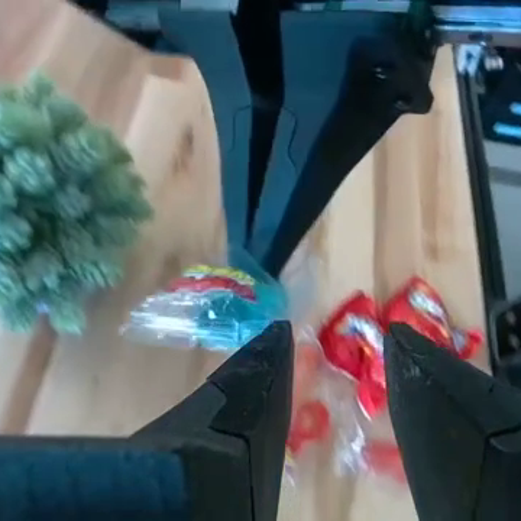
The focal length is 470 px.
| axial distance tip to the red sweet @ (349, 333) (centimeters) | 20 |
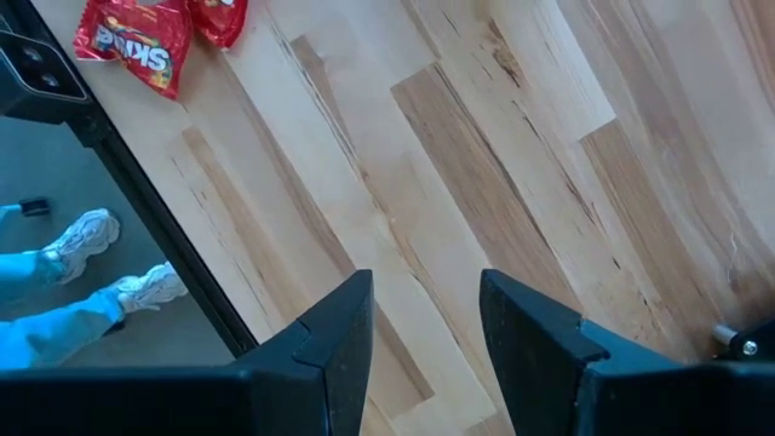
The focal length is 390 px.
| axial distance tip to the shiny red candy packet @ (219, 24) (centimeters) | 20 |
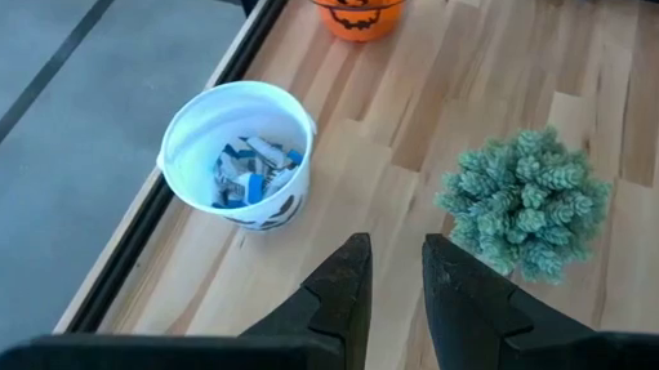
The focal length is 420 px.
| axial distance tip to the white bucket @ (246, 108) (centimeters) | 37 |
